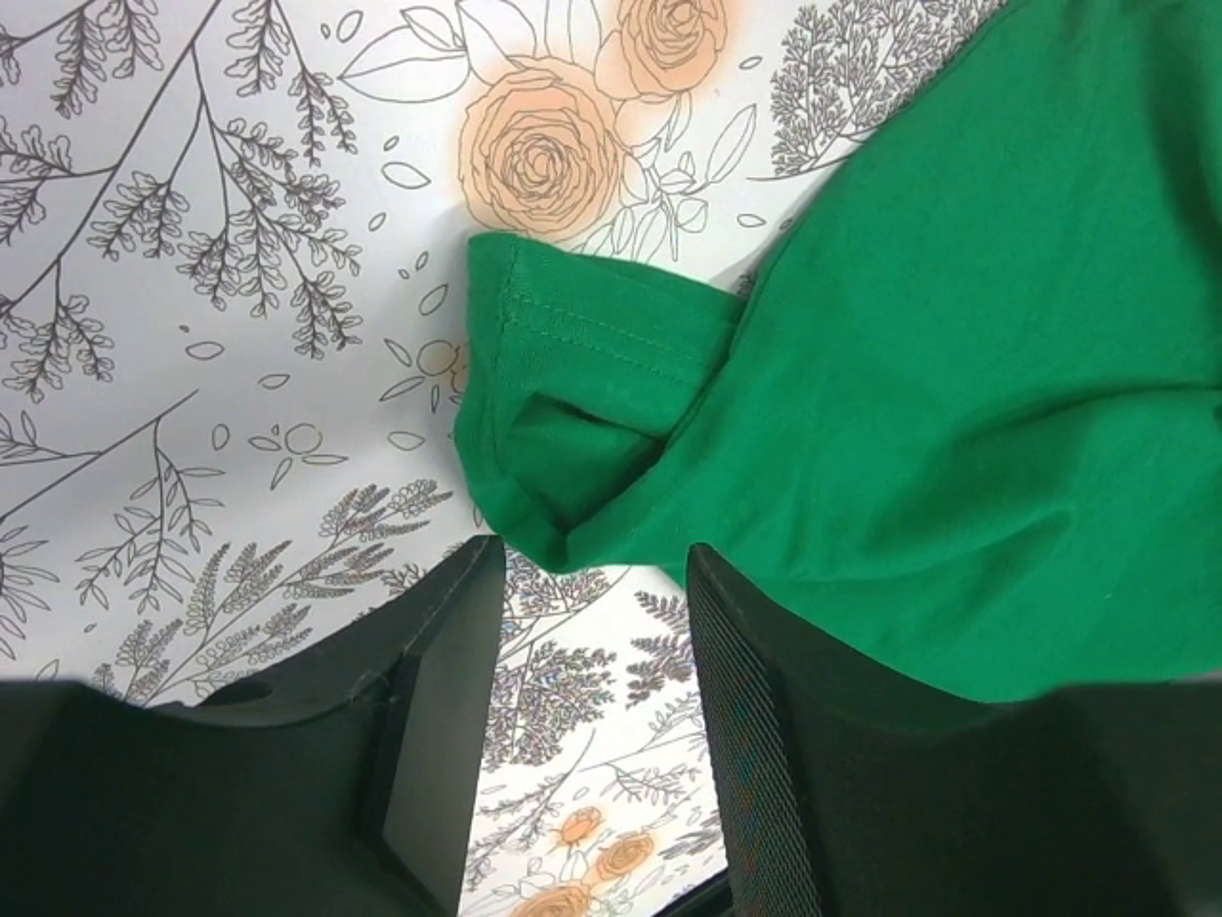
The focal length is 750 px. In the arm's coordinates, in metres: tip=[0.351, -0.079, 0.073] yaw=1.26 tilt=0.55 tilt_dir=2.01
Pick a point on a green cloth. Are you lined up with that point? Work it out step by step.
Green cloth: pixel (948, 438)
Spot straight below the gripper: (512, 450)
Error right in the picture ≈ 0.152 m
Error up in the picture ≈ -0.028 m
Picture right, in the arm's axes = (cos(yaw), sin(yaw)) = (cos(1.26), sin(1.26)) = (0.306, 0.952)
Picture up, in the arm's axes = (-sin(yaw), cos(yaw)) = (-0.952, 0.306)
Move = error right × picture right + error up × picture up = 0.152 × (0.306, 0.952) + (-0.028) × (-0.952, 0.306) = (0.073, 0.136) m
Goal = tip + move = (0.351, -0.079) + (0.073, 0.136) = (0.424, 0.057) m
Distance to move = √(0.073² + 0.136²) = 0.154 m
Lined up (within 0.02 m)? 0.154 ≥ 0.02, so no
